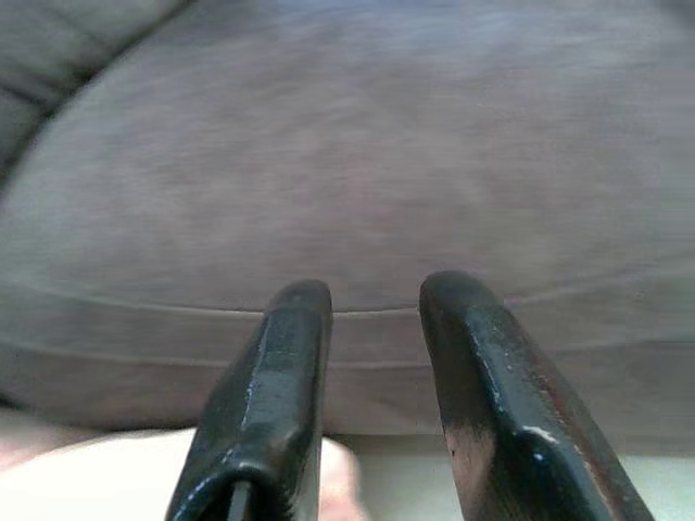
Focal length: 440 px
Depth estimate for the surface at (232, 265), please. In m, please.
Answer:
0.241 m
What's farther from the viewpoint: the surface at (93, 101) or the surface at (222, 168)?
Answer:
the surface at (93, 101)
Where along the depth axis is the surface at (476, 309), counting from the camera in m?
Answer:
0.074 m
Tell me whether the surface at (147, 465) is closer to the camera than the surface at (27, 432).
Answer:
yes
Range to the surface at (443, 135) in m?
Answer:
0.249 m
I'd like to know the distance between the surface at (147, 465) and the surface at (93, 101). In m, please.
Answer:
0.251 m
